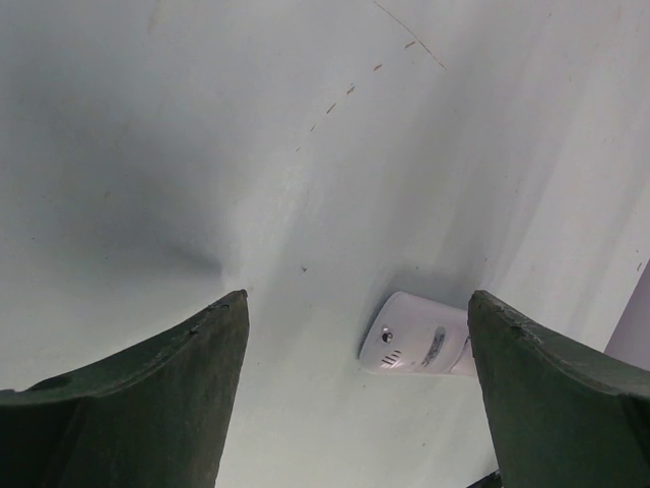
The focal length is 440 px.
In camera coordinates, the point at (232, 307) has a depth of 131 mm.
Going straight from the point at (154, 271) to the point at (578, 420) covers 121 mm.
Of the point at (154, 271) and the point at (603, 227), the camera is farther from the point at (603, 227).
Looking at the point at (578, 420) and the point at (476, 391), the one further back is the point at (476, 391).
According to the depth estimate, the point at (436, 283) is 256 mm from the camera.
